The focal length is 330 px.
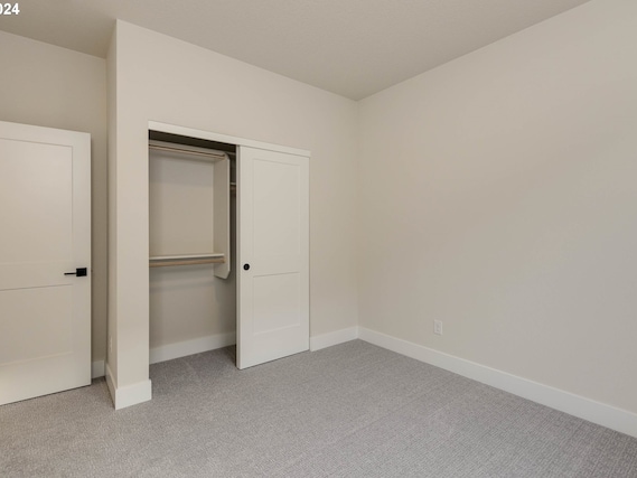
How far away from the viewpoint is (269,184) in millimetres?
3307

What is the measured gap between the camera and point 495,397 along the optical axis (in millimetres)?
2551

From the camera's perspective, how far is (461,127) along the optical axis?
2969 millimetres

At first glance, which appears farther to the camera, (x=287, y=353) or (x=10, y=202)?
(x=287, y=353)

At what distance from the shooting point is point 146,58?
2.62m

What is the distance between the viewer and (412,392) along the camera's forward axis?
105 inches

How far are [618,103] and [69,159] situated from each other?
4.02m

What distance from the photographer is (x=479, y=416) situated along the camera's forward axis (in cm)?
228

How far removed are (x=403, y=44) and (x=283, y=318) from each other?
9.07 feet

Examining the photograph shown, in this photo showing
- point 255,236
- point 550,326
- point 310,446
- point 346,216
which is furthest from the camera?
point 346,216

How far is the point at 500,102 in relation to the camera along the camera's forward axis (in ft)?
8.85

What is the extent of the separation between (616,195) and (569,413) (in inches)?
60.9

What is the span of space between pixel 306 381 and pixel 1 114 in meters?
3.25

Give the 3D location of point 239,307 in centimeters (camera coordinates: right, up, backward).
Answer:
(-75, -64, -315)

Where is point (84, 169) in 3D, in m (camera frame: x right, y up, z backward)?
(-1.93, 0.57, -2.79)

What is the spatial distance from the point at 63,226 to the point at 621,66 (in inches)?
165

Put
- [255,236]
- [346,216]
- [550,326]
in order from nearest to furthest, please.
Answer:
[550,326], [255,236], [346,216]

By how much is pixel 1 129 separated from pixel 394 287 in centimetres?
360

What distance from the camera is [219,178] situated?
350cm

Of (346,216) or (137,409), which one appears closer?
(137,409)

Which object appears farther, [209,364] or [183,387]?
[209,364]

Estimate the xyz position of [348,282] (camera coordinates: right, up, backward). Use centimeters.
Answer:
(37, -53, -399)

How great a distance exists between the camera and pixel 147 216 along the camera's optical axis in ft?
8.57
